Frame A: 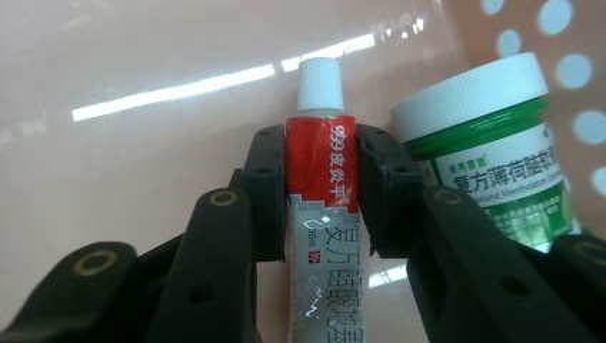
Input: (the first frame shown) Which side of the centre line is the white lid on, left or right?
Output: right
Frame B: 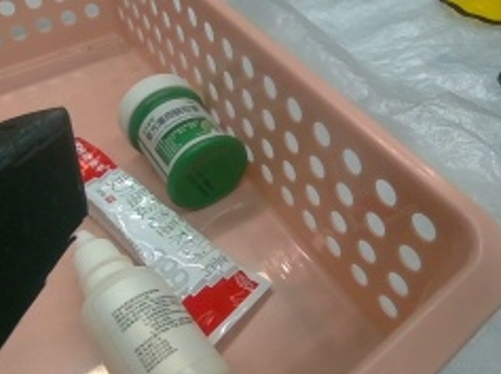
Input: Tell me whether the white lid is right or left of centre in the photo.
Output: left
